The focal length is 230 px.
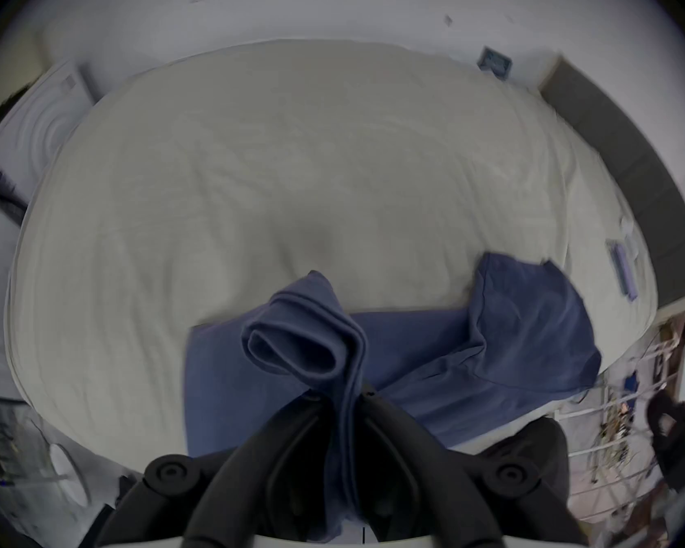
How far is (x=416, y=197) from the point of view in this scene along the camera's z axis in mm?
235

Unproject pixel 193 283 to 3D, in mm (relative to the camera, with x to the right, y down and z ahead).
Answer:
(-141, 9, 192)

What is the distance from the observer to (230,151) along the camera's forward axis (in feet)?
0.80

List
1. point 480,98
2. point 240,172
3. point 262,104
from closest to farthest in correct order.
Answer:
point 240,172 < point 262,104 < point 480,98

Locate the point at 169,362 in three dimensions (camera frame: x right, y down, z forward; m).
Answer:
(-0.167, 0.084, 0.172)

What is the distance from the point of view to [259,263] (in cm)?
20.2

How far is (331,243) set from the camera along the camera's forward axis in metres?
0.21

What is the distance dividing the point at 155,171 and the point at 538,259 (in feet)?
1.72

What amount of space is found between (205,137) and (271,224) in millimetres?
196

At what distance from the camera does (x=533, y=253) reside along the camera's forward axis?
22.5 centimetres

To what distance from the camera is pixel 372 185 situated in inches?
9.28

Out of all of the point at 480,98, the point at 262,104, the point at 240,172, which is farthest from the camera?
the point at 480,98

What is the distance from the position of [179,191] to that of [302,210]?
0.16 m

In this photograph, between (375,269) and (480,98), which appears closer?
(375,269)

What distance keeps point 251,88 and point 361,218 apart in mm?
336

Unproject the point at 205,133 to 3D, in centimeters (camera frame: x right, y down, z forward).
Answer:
(-19.7, -20.3, 25.8)

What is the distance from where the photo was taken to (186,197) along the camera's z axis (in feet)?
0.73

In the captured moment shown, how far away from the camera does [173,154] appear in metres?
0.24

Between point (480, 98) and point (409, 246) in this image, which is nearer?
point (409, 246)

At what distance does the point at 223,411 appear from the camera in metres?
0.16

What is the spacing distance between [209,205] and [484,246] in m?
0.30

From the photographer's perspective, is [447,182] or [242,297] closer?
[242,297]

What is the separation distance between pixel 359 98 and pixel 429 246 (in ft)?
0.87
